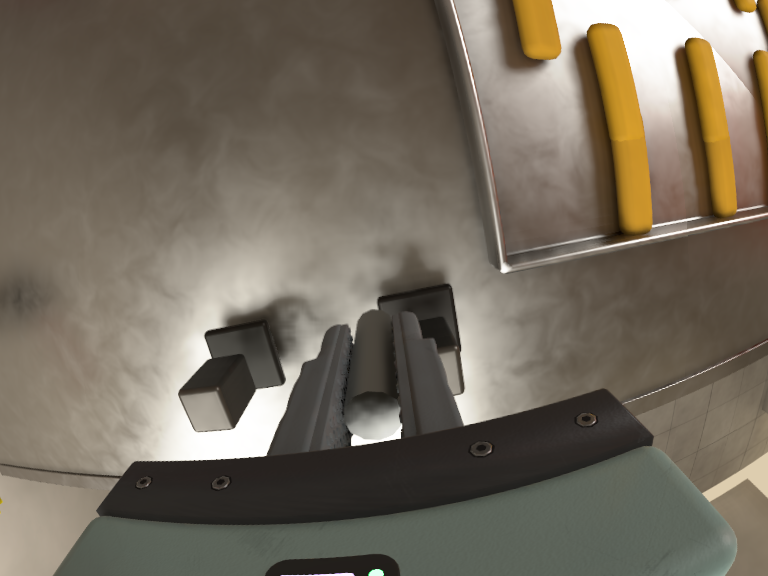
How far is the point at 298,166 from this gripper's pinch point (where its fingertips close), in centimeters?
35.1

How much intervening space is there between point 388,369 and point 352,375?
1.3 centimetres

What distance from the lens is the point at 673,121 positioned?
0.435 m

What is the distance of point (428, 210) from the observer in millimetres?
483

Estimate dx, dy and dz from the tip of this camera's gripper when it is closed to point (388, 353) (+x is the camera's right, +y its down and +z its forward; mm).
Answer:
(6, 0, -31)

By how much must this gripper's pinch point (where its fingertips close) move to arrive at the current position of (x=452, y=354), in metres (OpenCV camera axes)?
(0.067, 0.035, 0.164)

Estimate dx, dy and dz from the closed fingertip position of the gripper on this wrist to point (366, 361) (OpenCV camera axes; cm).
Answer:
(-0.2, 0.2, -4.2)

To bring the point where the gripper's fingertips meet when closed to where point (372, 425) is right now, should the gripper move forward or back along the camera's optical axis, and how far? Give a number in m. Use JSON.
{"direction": "back", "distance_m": 0.061}

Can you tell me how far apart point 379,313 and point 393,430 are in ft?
0.264

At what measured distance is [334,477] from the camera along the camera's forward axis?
0.209 feet

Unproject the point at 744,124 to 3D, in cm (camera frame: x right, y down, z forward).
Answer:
(63.2, -28.7, 42.8)

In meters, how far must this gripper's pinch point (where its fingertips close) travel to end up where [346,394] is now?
0.056

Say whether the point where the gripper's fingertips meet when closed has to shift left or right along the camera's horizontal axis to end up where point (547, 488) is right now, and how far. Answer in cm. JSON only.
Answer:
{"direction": "right", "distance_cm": 2.9}

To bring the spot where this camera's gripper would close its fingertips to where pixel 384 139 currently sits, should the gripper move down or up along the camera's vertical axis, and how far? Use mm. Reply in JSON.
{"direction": "up", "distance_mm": 211}

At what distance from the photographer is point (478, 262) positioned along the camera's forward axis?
50.1 cm

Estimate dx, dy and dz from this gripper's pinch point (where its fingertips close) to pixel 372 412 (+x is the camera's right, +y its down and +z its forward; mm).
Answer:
(1, 15, -62)

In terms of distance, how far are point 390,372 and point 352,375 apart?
0.014 m

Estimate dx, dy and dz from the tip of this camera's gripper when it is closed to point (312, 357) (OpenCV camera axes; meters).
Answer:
(-0.096, 0.072, 0.348)

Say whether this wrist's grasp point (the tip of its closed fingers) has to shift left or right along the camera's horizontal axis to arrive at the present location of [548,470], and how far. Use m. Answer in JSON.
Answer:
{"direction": "right", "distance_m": 0.031}

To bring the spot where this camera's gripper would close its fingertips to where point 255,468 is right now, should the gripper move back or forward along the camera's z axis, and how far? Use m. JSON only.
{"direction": "back", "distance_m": 0.115}
